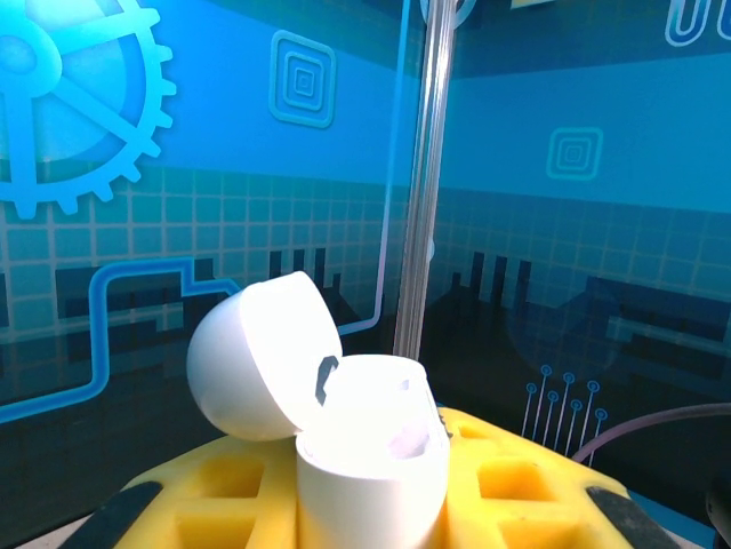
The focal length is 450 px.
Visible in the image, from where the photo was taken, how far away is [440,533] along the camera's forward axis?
6.1 centimetres

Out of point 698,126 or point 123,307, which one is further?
point 698,126

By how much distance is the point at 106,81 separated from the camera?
1.483 ft

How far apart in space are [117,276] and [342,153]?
372 millimetres

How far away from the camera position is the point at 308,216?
0.678 metres

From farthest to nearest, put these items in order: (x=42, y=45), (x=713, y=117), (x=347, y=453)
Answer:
(x=713, y=117), (x=42, y=45), (x=347, y=453)

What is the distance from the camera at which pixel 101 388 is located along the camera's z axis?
50.2cm

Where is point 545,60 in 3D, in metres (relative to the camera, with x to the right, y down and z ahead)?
(0.278, -0.330, 0.681)

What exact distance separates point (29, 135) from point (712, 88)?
0.768 m

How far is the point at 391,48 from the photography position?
0.733 metres

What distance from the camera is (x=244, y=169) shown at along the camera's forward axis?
1.920 feet

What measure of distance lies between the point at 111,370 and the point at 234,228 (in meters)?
0.224

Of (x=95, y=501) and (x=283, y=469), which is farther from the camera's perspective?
(x=95, y=501)

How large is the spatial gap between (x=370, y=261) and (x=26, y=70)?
53.2 cm

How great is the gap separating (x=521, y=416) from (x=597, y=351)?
179mm

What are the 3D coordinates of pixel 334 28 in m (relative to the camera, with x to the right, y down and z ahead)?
(-0.046, -0.358, 0.645)

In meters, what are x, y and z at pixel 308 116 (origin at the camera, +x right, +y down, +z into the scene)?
(-0.082, -0.228, 0.643)

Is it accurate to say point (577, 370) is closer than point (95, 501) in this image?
No

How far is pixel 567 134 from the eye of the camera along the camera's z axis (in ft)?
2.198

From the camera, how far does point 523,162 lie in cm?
71.9

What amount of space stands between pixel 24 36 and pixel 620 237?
73.2 centimetres

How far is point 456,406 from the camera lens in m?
0.849

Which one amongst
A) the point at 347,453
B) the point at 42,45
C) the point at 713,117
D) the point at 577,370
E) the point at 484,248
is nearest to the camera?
the point at 347,453
